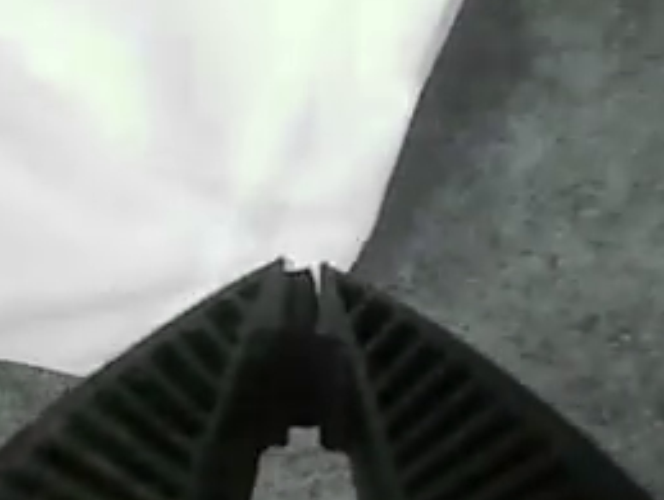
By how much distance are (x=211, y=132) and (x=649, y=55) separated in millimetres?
65

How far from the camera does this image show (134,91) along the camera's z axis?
166 millimetres

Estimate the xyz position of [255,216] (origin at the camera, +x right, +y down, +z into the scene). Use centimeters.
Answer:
(-1.1, -0.5, 16.7)

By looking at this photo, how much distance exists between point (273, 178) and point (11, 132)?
0.040m

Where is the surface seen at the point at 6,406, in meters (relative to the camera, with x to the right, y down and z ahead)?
(-0.055, 0.026, 0.204)

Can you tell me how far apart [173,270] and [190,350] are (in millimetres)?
56

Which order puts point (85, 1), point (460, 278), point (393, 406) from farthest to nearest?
point (460, 278) → point (85, 1) → point (393, 406)

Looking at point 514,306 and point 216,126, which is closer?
point 216,126

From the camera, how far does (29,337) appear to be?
188 millimetres

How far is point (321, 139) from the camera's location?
162 mm

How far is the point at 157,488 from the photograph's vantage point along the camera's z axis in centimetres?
10.0

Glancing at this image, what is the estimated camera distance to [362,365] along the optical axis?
117 mm

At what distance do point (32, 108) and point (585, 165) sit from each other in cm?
8.3

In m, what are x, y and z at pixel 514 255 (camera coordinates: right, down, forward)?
(0.029, 0.001, 0.185)

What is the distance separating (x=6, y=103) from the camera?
0.169m

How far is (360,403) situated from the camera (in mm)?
113

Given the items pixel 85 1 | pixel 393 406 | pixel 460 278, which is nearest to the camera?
pixel 393 406

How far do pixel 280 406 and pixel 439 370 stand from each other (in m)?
0.020

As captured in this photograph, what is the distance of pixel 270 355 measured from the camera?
0.396ft

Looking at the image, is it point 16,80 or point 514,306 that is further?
point 514,306

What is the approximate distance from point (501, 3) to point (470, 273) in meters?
0.045

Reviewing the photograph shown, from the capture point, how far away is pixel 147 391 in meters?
0.112

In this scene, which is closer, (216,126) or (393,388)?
(393,388)
